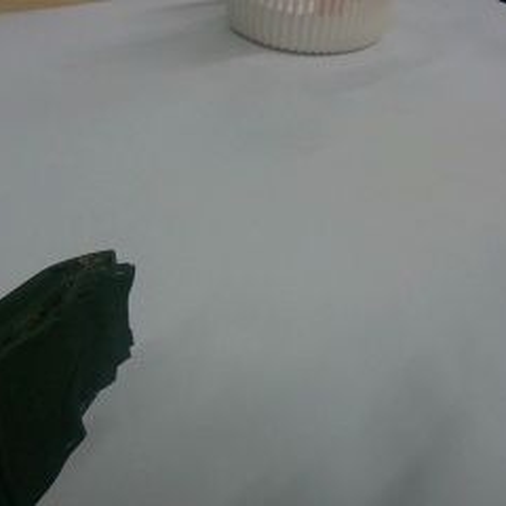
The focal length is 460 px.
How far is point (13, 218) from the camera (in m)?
0.20
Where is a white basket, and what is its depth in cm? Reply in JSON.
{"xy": [319, 26], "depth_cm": 35.5}
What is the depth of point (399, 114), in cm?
31.8
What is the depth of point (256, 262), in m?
0.20
